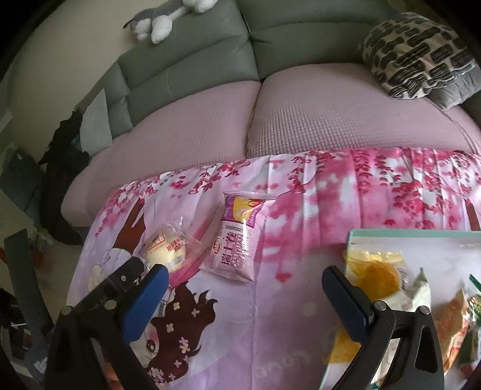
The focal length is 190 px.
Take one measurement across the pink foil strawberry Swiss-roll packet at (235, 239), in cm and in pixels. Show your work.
True size ≈ 9.9 cm
Opposite edges: (225, 277), (248, 193)
Size in pixels = √((248 − 225)² + (277 − 193)²) = 87 px
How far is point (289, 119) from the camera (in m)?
0.335
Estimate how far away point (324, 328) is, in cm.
13.8
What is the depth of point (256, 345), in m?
0.150
